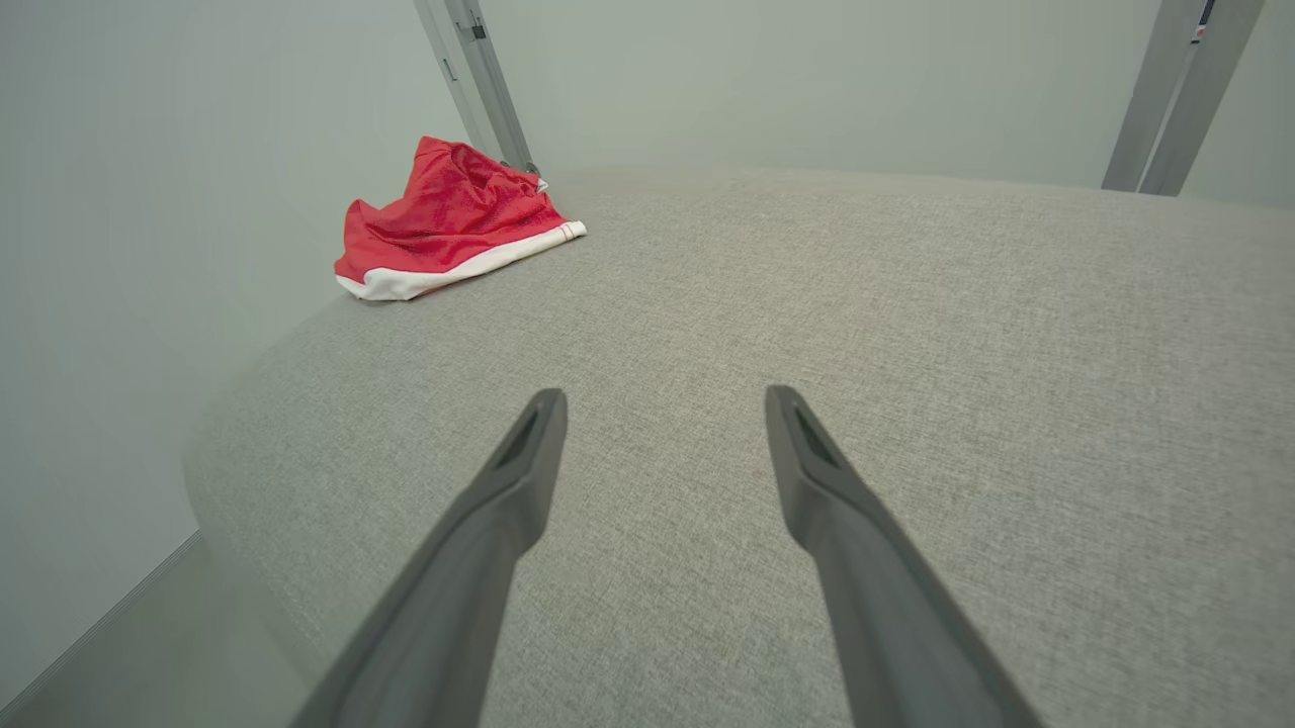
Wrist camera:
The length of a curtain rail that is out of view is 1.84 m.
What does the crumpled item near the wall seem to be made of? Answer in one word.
Fabric
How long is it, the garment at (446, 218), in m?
I'd say 0.189 metres.
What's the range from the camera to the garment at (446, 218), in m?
0.418 metres or so.
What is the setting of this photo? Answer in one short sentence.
It shows a broad grey surface with plain pale walls around it.
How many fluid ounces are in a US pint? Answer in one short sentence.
There are 16 US fluid ounces in a US pint.
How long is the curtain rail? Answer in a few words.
1.84 m
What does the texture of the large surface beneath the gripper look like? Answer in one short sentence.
It has a fine, speckled grey weave.
